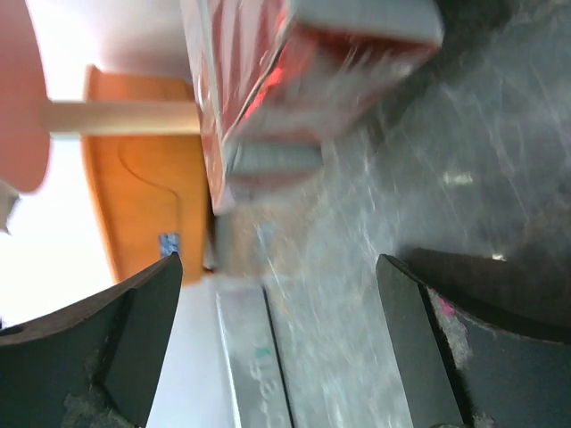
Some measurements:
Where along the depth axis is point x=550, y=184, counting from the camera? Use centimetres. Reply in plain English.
Maybe 8.9 cm.
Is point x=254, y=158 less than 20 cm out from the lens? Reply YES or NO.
YES
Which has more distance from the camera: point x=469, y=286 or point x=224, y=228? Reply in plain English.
That would be point x=224, y=228.
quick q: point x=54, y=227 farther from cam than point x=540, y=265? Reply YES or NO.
YES
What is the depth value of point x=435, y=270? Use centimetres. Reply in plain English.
Depth: 12.9 cm.
